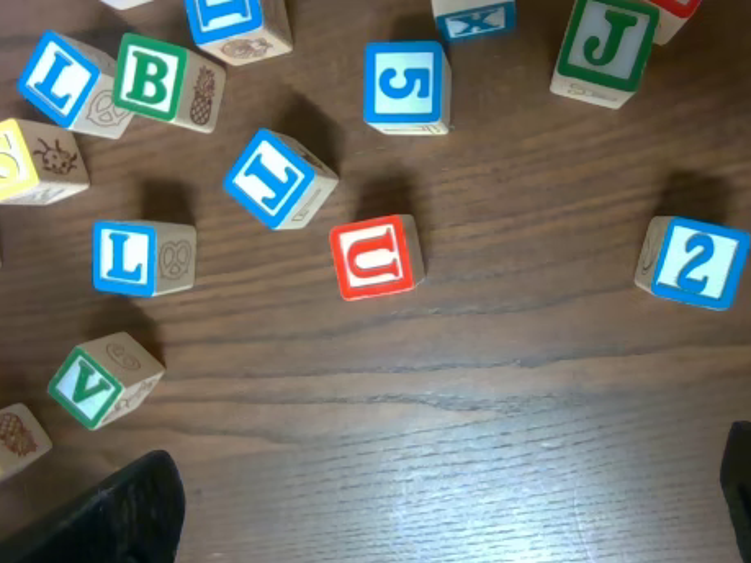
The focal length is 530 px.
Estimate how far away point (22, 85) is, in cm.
22.3
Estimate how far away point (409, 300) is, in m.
0.243
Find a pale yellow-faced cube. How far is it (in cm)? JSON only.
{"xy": [22, 154], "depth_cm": 22.8}
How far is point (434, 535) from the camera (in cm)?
25.7
